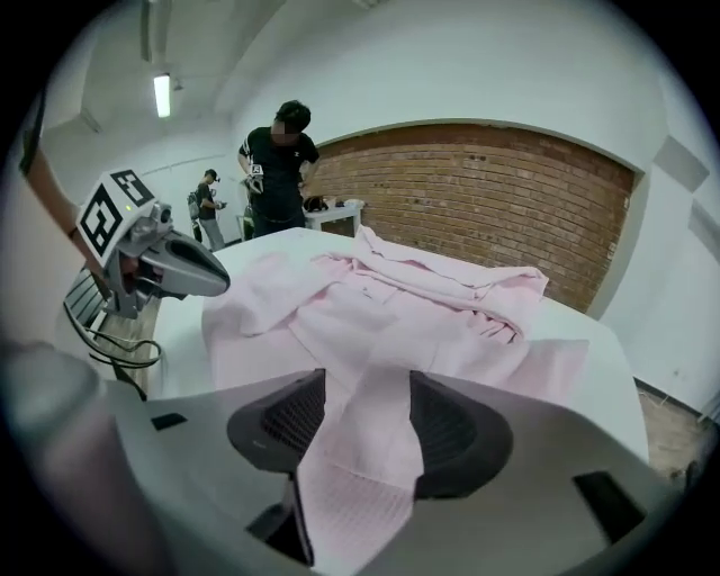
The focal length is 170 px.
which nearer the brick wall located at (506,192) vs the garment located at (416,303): the garment
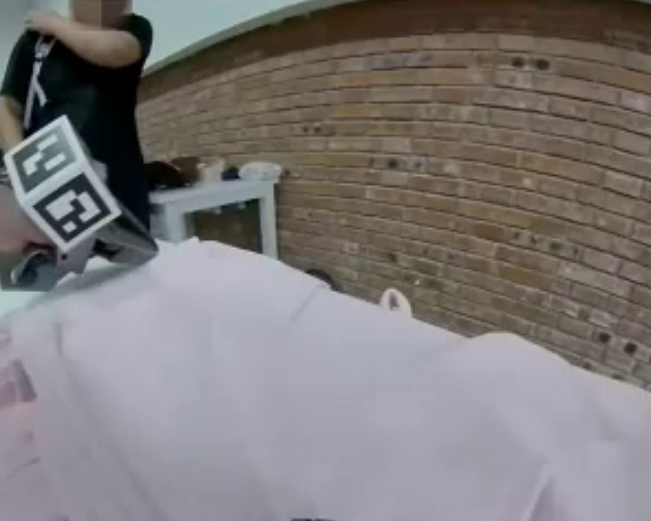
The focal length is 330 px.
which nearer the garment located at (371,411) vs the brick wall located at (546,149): the garment
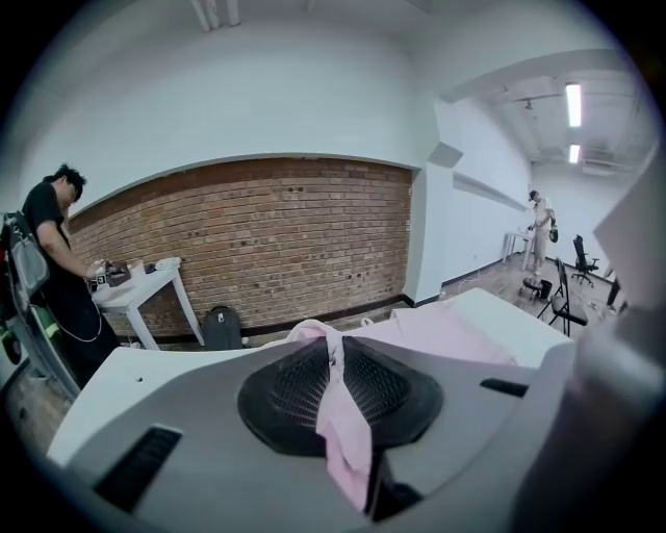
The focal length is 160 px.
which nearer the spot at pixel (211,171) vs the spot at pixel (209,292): the spot at pixel (211,171)
